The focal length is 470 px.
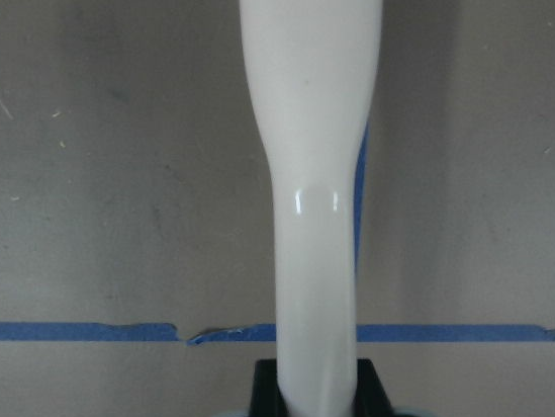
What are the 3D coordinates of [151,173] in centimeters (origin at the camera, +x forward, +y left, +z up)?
(21.6, 5.8, 1.6)

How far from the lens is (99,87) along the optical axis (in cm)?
20.6

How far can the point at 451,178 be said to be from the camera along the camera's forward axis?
223mm

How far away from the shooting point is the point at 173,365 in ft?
0.780

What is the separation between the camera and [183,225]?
0.728 ft

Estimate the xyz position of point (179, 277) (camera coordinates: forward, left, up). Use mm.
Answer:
(227, 48, -34)

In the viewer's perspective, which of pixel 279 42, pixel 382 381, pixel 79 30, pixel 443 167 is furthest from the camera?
pixel 382 381

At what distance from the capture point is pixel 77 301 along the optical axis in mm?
227

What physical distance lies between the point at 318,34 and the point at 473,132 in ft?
0.418

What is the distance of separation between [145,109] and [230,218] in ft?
0.204

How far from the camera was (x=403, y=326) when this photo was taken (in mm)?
239

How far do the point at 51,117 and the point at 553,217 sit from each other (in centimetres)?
24.1

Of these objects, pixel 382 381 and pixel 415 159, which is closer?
pixel 415 159

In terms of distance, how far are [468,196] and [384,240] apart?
0.148ft

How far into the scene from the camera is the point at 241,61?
20.7 cm

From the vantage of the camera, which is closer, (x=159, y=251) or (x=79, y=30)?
(x=79, y=30)

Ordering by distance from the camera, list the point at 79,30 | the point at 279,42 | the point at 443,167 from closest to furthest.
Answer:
1. the point at 279,42
2. the point at 79,30
3. the point at 443,167

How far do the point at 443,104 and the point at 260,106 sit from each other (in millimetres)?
118

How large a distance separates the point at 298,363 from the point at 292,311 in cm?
1.4

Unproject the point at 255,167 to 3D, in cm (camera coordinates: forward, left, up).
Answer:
(21.7, 1.0, 1.9)

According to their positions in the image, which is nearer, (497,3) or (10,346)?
(497,3)

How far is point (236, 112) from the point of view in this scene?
212 millimetres

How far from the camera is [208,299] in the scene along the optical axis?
0.757 feet
